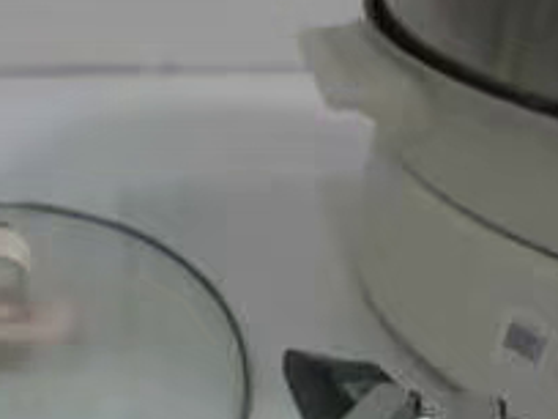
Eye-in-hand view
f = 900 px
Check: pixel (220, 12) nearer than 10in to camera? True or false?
False.
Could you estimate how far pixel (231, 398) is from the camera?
16.3in.
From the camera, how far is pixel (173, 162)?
23.6in.
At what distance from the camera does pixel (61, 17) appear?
27.3in.
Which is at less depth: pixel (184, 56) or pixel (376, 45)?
Pixel (376, 45).
